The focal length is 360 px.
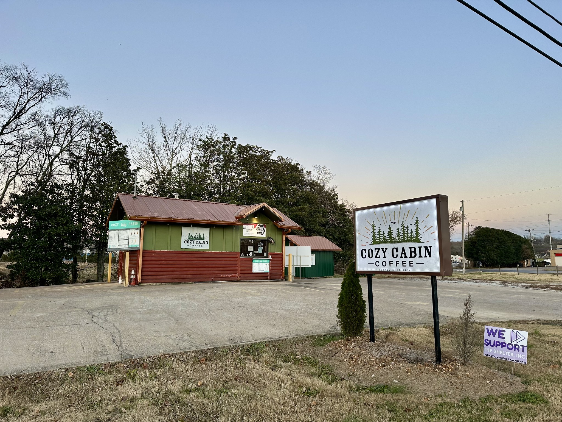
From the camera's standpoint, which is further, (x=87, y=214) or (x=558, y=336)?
(x=87, y=214)

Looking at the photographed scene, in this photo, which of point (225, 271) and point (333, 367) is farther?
point (225, 271)

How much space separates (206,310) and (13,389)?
511 cm

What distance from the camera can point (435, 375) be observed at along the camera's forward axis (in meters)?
4.93

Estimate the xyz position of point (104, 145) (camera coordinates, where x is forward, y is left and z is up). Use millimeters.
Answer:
(28156, 13708, 5075)

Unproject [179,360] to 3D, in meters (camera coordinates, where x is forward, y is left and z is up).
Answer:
(5.51, 1.55, -2.27)

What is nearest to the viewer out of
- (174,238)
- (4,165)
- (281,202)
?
(174,238)

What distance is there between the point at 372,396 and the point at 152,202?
15.6m

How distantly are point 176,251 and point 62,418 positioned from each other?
1331 cm

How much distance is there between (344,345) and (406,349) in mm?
1034

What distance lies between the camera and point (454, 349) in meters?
6.06

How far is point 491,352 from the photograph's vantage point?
5289mm

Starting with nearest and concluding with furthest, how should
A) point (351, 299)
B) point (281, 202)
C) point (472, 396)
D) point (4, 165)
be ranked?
1. point (472, 396)
2. point (351, 299)
3. point (4, 165)
4. point (281, 202)

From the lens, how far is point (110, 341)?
6352 mm

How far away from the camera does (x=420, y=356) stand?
18.4ft

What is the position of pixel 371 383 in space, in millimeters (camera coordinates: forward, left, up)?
(4805, -1205, -2292)

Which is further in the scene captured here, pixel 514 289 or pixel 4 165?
pixel 4 165

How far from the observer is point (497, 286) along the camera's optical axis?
20688mm

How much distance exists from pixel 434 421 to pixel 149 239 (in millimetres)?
14467

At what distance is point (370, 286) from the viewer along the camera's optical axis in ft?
21.6

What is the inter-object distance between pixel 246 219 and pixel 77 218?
45.9 ft

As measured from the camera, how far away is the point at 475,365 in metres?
5.24

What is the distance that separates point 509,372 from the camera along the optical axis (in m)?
5.31
